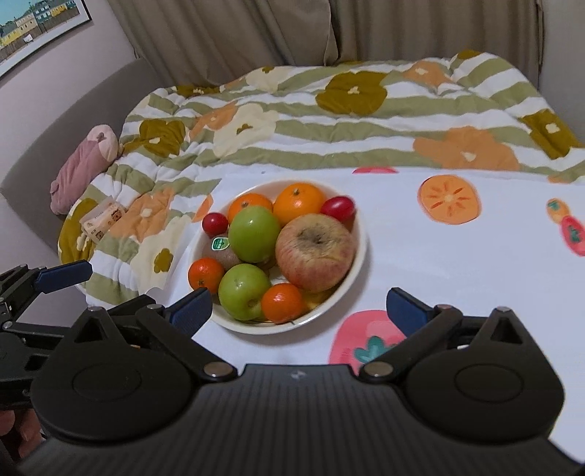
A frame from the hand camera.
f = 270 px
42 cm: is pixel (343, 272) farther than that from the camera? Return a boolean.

False

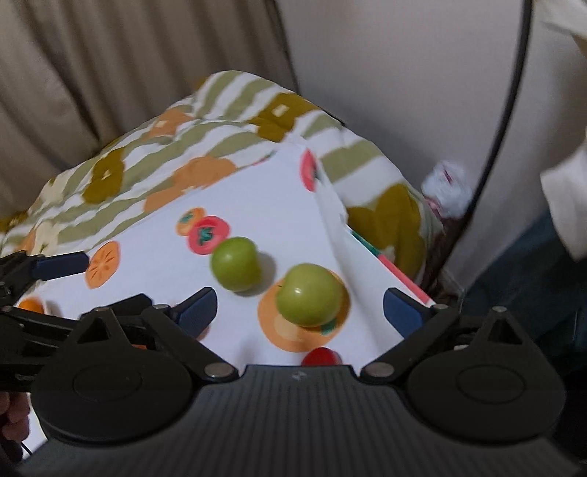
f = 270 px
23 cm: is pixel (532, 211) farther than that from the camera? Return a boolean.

True

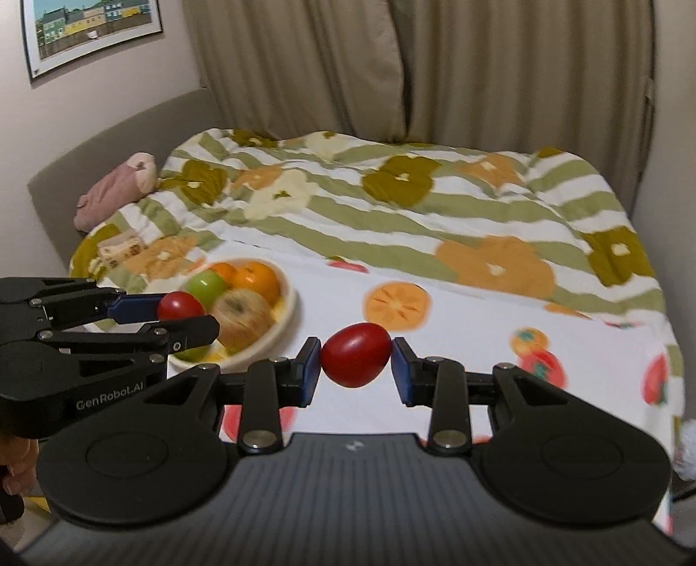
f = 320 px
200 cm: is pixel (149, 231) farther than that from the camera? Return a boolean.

False

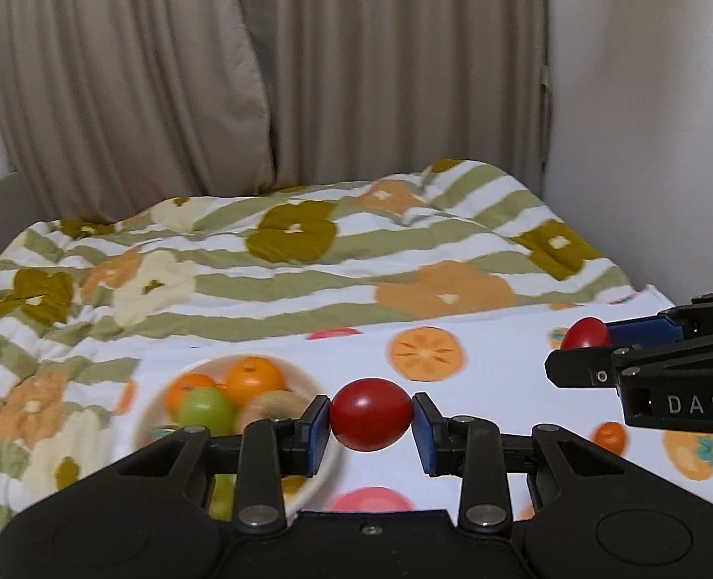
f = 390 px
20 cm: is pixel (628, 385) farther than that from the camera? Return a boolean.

False

